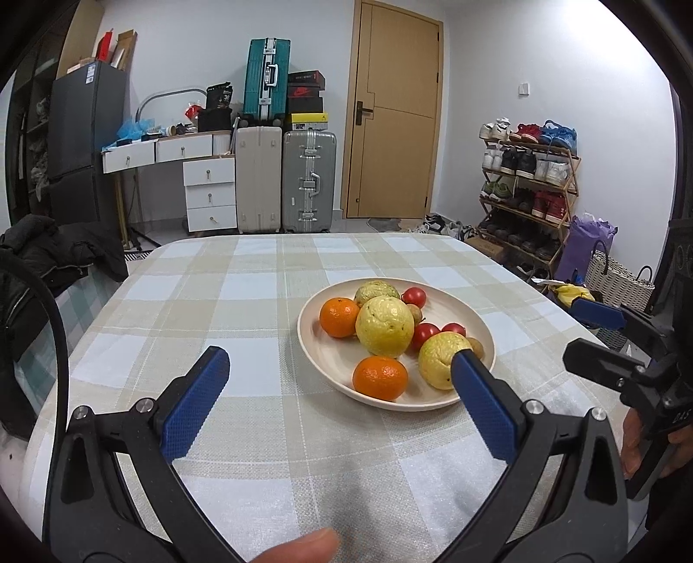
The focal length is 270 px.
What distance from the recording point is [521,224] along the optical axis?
1.721 m

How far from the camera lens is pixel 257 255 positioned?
0.531m

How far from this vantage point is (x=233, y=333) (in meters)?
0.307

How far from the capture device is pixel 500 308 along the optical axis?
0.400 meters

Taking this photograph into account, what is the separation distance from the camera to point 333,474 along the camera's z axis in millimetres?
162

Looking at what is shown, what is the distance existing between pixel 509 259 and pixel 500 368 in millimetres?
1882

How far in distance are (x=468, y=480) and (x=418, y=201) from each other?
3.136 meters

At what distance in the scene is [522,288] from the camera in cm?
47.7

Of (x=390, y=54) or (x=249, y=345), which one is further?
(x=390, y=54)

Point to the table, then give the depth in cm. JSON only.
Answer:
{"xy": [243, 303], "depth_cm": 37.0}

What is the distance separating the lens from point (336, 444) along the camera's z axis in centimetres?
18.9

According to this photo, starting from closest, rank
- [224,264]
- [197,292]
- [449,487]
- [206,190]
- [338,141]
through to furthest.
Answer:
[449,487]
[197,292]
[224,264]
[206,190]
[338,141]

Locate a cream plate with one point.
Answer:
(323, 366)

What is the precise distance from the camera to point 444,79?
238.5 centimetres

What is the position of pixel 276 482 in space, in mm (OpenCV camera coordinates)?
(-48, 160, 150)

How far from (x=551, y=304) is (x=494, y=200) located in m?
1.703

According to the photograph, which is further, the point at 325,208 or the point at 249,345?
the point at 325,208

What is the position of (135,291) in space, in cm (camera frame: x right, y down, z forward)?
(-35.1, 3.4, 35.8)

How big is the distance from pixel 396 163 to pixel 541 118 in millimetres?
1657

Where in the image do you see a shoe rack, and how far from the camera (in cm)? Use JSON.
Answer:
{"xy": [526, 190], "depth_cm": 159.0}
